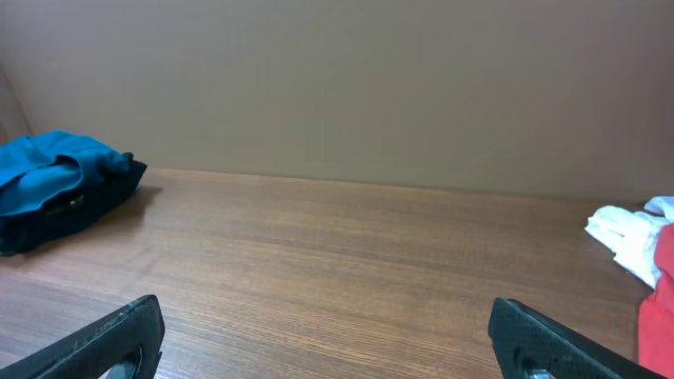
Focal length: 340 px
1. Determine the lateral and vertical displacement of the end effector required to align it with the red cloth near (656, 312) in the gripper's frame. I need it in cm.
right 31.3 centimeters, then down 17.5 centimeters
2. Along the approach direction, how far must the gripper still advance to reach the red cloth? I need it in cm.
18.1 centimeters
